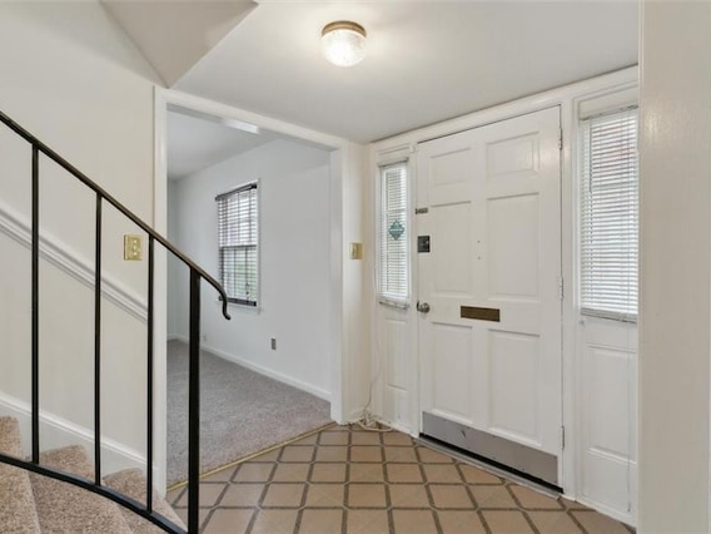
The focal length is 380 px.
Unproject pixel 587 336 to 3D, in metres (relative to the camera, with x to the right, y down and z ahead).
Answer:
(1.21, 0.36, 2.00)

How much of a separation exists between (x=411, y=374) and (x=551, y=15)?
2.23 m

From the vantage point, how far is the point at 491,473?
7.51 feet

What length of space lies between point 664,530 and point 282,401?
3184 millimetres

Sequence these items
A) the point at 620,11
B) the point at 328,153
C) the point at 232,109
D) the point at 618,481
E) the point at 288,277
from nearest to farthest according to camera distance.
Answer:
1. the point at 620,11
2. the point at 618,481
3. the point at 232,109
4. the point at 328,153
5. the point at 288,277

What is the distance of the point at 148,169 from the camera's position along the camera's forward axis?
2.02 metres

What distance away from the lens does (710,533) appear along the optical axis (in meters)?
0.53

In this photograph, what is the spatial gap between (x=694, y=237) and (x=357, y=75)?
179 centimetres

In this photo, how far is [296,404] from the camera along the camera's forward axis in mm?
3378

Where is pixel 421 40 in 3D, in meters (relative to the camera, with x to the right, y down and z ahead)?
(0.29, -0.99, 1.68)

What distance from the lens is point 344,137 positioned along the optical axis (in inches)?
115

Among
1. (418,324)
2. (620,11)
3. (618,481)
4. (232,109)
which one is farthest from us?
(418,324)

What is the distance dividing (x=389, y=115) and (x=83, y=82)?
1.67 m

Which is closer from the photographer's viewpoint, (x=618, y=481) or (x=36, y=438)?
(x=36, y=438)

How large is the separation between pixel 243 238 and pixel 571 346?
362 cm

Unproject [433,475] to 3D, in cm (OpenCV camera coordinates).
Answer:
(46, 123, 226)

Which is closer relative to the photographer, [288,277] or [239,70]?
[239,70]

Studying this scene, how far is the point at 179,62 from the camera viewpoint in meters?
1.87

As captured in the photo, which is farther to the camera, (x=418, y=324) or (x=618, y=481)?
(x=418, y=324)

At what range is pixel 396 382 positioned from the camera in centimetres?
294

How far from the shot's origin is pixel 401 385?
2.90m

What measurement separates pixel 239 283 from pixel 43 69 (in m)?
3.15

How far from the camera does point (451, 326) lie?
2578 mm
